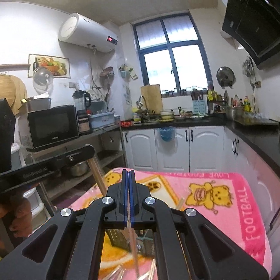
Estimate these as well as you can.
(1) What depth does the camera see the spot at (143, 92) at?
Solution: 2.01 metres.
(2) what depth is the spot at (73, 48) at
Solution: 1.31 metres.
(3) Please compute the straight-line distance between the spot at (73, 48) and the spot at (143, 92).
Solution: 1.26 metres.
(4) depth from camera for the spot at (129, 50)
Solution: 1.94 metres.
